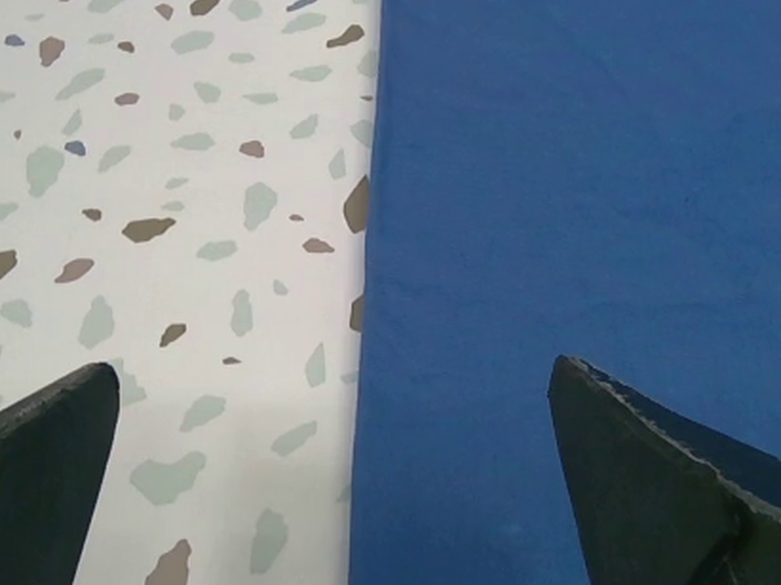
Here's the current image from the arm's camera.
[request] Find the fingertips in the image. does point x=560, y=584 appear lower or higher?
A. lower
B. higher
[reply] A
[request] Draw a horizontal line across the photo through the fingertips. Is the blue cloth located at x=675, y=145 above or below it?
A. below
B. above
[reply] B
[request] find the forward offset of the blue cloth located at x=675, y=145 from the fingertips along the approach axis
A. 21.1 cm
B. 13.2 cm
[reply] B
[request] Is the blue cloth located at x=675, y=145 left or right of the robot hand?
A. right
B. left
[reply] A
